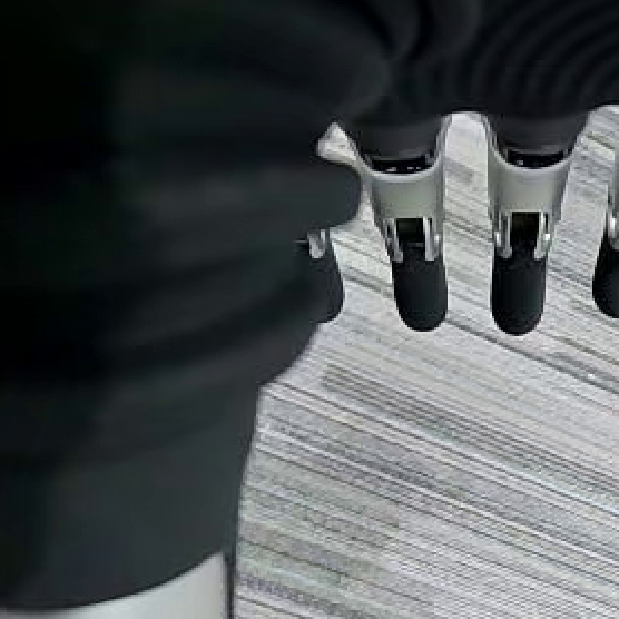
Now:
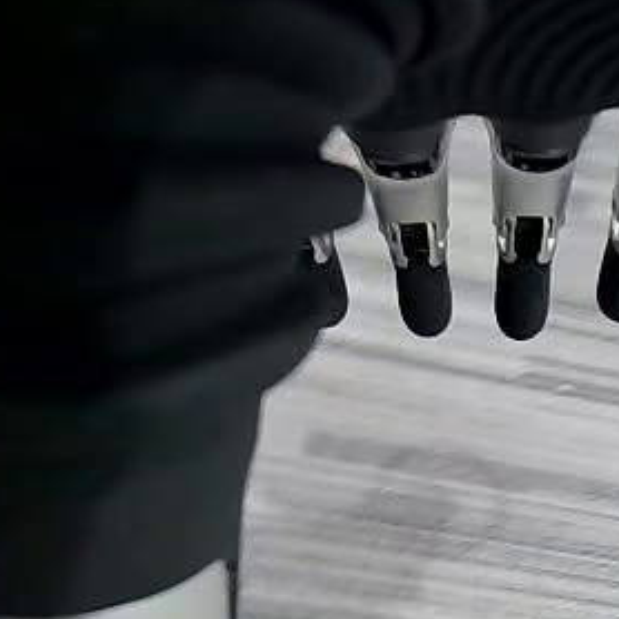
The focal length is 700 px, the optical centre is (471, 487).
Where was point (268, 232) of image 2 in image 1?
on the gripper
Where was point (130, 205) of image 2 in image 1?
on the gripper
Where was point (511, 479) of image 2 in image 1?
[518, 455]
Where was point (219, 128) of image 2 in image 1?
on the gripper
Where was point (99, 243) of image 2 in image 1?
on the gripper
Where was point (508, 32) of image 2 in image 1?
on the gripper
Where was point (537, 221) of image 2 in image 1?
on the gripper
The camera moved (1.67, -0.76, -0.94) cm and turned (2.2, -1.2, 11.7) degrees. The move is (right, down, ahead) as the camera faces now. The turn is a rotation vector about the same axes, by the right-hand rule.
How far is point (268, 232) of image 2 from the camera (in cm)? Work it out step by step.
In image 1: it moves with the camera, so can't triangulate
Depth by eye: about 5.5 cm
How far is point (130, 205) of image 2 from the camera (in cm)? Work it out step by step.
In image 1: it moves with the camera, so can't triangulate
Depth by eye: about 4.5 cm
